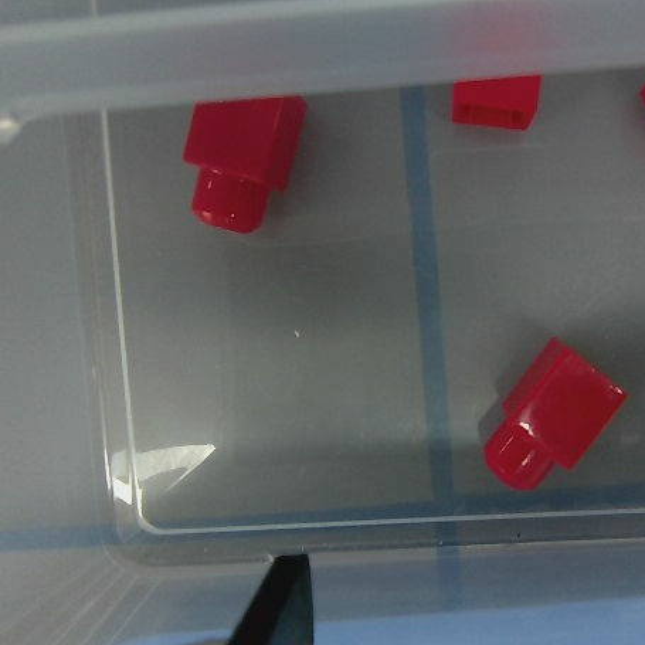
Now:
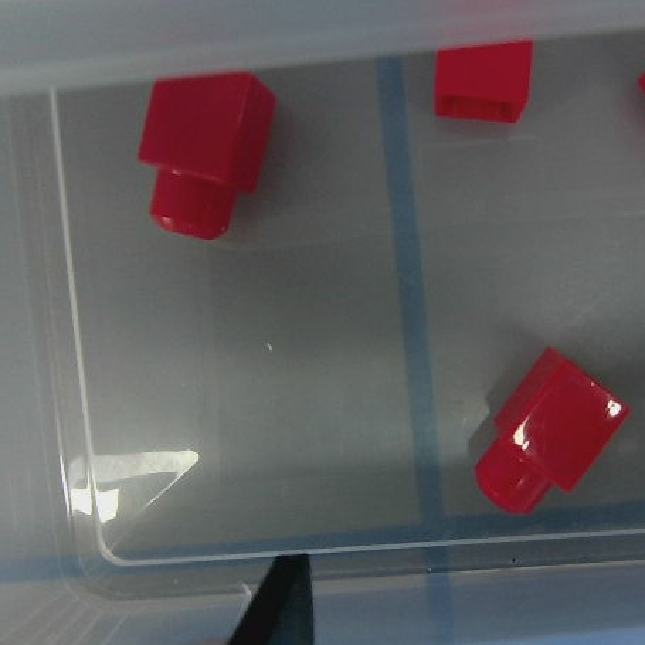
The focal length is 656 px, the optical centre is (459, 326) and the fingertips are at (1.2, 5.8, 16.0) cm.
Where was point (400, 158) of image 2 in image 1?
[419, 161]
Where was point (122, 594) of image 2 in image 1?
[156, 561]
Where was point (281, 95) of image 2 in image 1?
[312, 104]
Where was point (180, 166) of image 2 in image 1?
[221, 166]
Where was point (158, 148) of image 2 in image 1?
[201, 149]
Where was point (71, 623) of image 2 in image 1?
[108, 587]
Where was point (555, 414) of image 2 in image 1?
[559, 398]
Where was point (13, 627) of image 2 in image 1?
[57, 589]
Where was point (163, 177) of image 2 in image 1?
[205, 176]
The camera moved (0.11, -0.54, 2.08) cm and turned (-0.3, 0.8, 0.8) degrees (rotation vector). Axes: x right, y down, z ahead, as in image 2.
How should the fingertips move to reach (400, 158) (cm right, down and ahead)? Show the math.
Same point in image 1: (419, 161)
Lens distortion: small
Without the rotation = (419, 161) rotated by (0.3, -0.8, -0.8) degrees = (407, 158)
Disparity in x = 407 − 400 = 7 px, too small to triangulate
Estimated depth ≈ 25.1 cm
Right of the camera = (x − centre x) × depth / focal length = (400 − 459) × 25.1 / 656 = -2.3 cm
Down from the camera = (y − centre y) × depth / focal length = (158 − 326) × 25.1 / 656 = -6.4 cm
From the fingertips = (right, down, depth) − fingertips = (-2.3, -6.4, 25.1) − (1.2, 5.8, 16.0) = (-3.5, -12.2, 9.1) cm
Would closing now pinch that exact spot? no
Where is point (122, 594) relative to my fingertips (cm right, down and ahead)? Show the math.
Same point in image 1: (156, 561)
Lens distortion: small
Without the rotation = (156, 561) rotated by (0.3, -0.8, -0.8) degrees = (149, 563)
Disparity in y = 563 − 594 = -31 px
Pixels from centre = 563 − 326 = 237 px
Depth = (focal length × move down − pixels from centre × move ahead) / disparity = (656 × (-0.54) − 237 × 2.08) / (-31) = (-354.24 − 492.96) / (-31) = -847.2 / (-31) = 27.3 cm
Right of the camera = (x − centre x) × depth / focal length = (122 − 459) × 27.3 / 656 = -14.0 cm
Down from the camera = (y − centre y) × depth / focal length = (594 − 326) × 27.3 / 656 = 11.2 cm
From the fingertips = (right, down, depth) − fingertips = (-14.0, 11.2, 27.3) − (1.2, 5.8, 16.0) = (-15.2, 5.4, 11.3) cm
Would closing now pinch that exact spot? no
